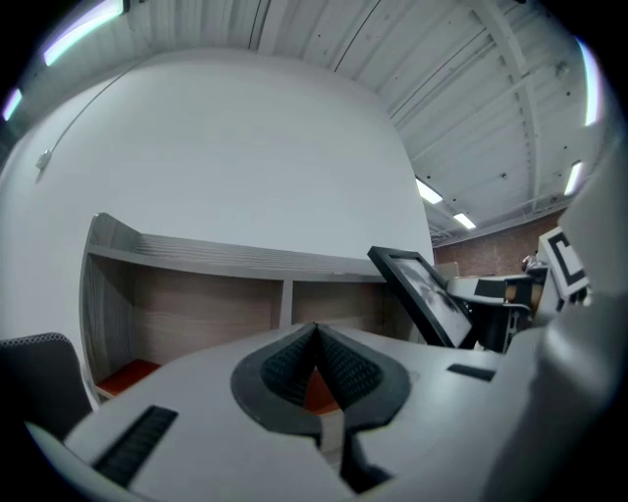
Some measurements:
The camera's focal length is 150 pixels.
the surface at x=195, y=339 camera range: 21.5 centimetres
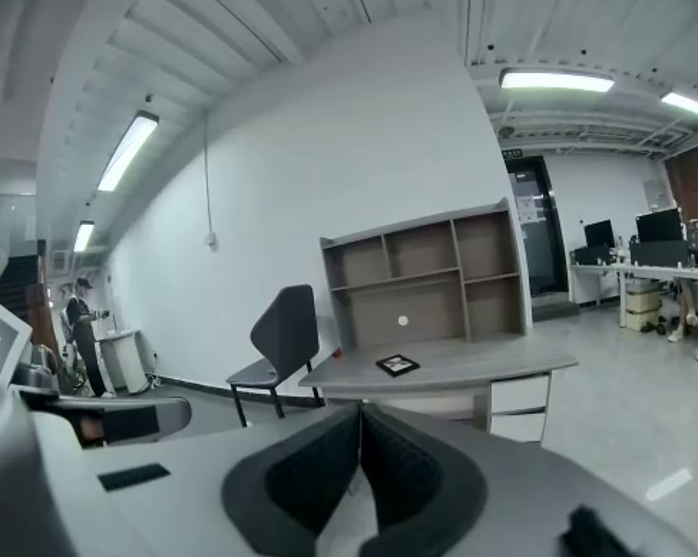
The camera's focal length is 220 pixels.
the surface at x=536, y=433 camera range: 49.9 centimetres
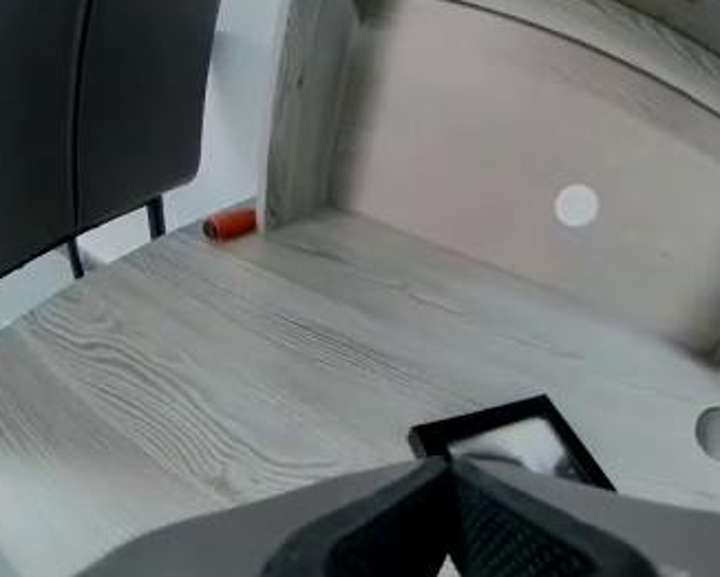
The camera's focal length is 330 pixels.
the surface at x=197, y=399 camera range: 19.4 centimetres
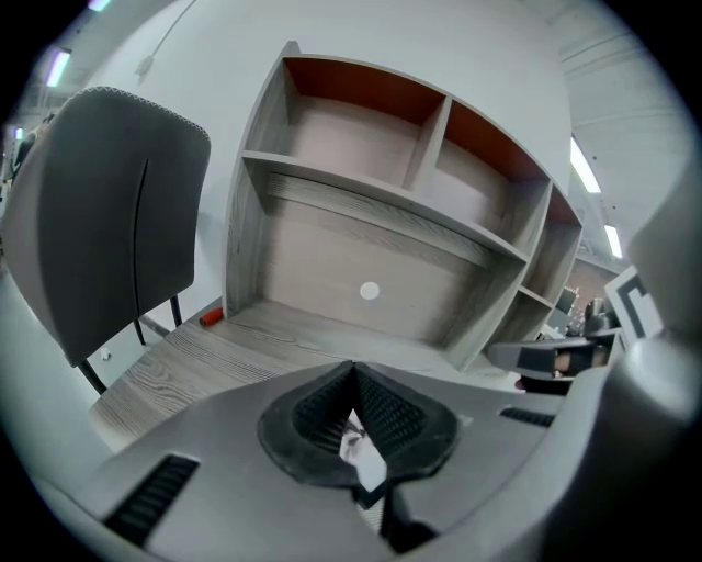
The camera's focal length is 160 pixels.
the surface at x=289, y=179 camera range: 32.4 centimetres
